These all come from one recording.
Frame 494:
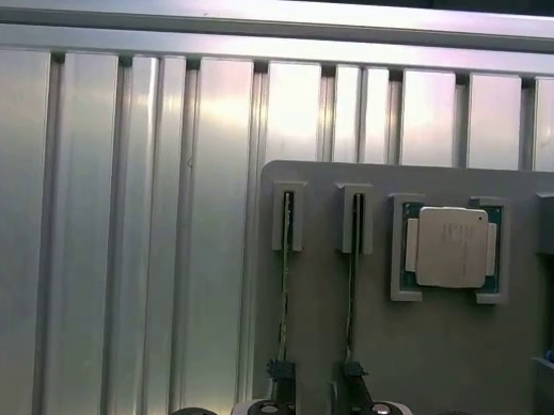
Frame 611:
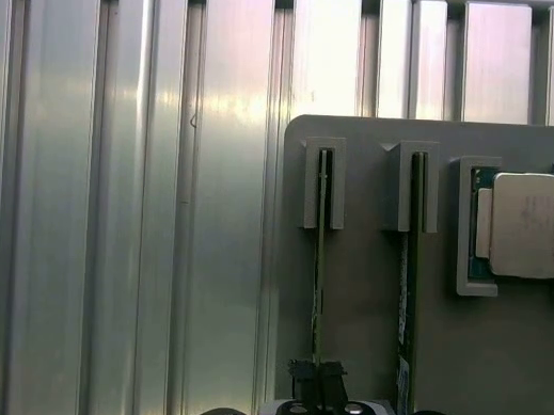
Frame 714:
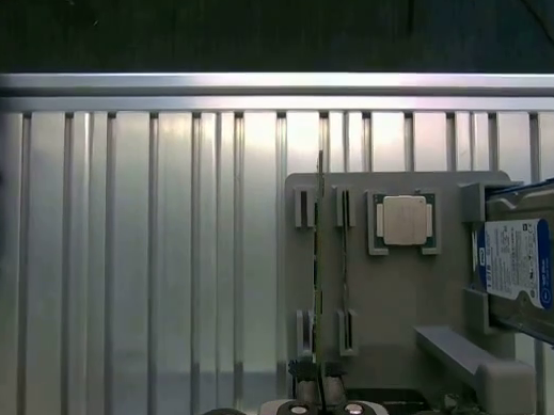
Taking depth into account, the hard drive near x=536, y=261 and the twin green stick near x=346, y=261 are 6.0in apart.
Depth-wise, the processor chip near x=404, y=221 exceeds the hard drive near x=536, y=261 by 3.7in.
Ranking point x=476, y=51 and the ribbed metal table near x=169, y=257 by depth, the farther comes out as point x=476, y=51.
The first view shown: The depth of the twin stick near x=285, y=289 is 9.0in.
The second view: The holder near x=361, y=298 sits 7.1in from the camera.
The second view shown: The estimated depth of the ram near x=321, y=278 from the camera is 6.8in.
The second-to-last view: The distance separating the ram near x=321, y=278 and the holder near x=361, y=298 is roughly 0.9in.
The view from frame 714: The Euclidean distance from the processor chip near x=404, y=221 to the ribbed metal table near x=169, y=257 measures 8.5in.
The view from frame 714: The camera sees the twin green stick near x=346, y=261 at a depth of 14.7in.
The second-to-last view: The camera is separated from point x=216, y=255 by 7.5in.
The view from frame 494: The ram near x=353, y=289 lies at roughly 9.0in from the camera.
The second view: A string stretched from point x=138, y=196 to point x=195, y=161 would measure 1.2in.
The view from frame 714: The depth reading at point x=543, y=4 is 49.8in.
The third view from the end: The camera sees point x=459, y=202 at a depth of 9.2in.
